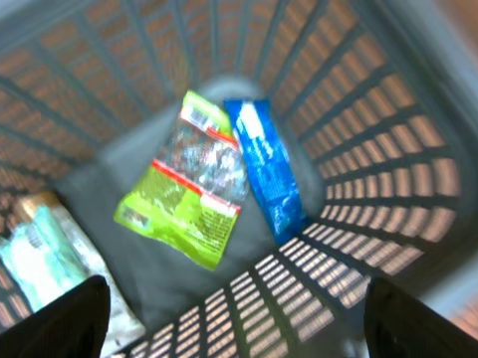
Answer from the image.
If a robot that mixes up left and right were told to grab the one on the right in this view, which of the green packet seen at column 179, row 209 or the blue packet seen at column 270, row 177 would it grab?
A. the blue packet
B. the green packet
B
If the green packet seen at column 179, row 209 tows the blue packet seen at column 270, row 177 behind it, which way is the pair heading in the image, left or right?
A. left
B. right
A
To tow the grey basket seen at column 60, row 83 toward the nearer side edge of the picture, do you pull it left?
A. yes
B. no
A
